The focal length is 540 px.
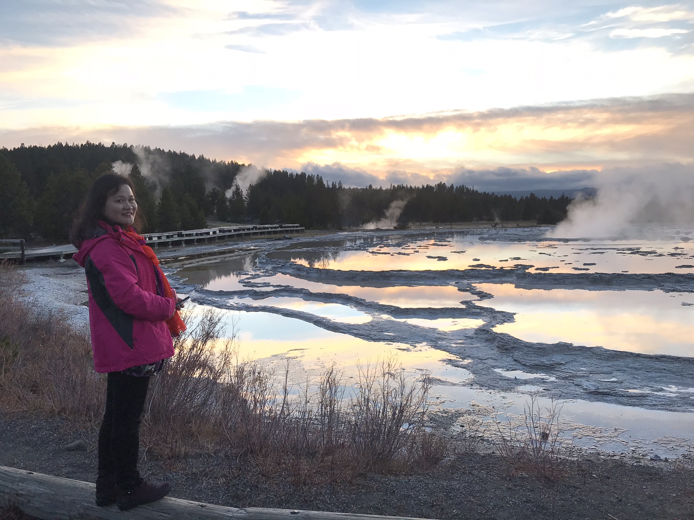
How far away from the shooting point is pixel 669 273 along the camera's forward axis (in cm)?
1833

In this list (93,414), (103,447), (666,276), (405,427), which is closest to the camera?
(103,447)

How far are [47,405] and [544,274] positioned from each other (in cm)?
1687

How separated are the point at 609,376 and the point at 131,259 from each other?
7.63 metres

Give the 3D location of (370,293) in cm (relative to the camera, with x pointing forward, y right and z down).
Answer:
(1700, 74, 105)

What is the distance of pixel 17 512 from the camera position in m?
3.47

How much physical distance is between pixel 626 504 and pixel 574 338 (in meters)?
6.99

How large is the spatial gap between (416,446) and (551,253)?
2607cm

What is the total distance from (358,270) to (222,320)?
1037cm

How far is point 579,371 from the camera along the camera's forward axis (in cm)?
862

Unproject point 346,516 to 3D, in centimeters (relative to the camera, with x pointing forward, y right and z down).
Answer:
(325, 0, 153)

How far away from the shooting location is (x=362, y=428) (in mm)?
5023

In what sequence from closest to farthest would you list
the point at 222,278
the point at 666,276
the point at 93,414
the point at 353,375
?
the point at 93,414
the point at 353,375
the point at 666,276
the point at 222,278

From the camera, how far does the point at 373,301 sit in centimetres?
1527

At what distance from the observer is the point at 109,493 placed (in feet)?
10.7

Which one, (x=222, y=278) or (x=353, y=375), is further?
(x=222, y=278)

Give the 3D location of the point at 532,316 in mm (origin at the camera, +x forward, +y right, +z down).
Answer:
(12922, 4411, 1333)

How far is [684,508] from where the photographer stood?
407 cm

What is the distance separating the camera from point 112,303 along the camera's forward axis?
9.89 ft

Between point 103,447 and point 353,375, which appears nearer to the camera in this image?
point 103,447

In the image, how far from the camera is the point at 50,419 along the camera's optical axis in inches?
211

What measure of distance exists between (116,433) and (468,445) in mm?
3766

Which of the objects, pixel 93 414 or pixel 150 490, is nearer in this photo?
pixel 150 490
